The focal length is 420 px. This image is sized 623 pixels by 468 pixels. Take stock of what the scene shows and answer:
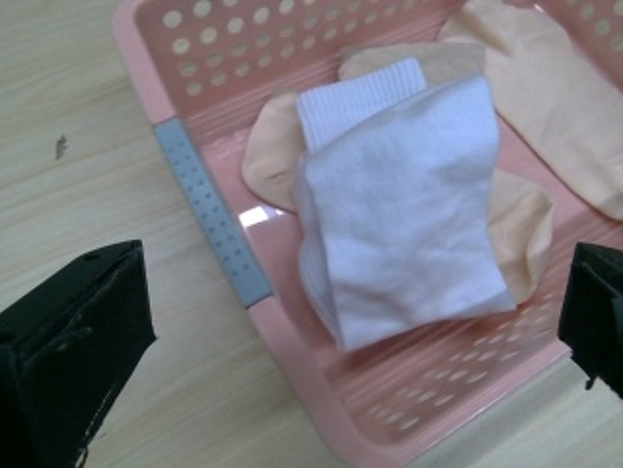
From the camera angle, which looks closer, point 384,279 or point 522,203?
point 384,279

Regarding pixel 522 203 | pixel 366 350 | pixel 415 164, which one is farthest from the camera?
pixel 522 203

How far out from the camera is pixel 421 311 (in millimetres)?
197

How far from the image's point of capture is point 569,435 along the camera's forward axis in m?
0.213

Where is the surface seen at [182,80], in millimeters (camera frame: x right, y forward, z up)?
(-70, 230, 83)

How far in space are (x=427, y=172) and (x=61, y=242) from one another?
0.196 metres

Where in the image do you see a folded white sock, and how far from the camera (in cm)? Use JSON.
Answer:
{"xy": [403, 225], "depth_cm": 18.4}

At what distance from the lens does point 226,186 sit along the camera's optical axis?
24.3cm

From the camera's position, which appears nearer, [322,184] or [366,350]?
[322,184]

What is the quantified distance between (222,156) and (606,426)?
0.830ft

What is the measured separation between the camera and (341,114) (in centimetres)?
22.4

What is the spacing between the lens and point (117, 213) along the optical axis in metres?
0.239

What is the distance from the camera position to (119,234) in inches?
9.24

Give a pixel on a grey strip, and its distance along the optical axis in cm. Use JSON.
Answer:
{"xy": [215, 213], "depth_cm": 15.1}

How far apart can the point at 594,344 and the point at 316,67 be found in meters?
0.237

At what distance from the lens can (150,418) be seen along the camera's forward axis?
0.207 m

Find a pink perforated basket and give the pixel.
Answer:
(195, 117)

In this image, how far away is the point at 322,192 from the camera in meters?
0.184

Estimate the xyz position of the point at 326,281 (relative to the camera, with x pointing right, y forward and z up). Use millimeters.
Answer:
(7, 193, -22)

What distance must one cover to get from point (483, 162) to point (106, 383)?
161 mm
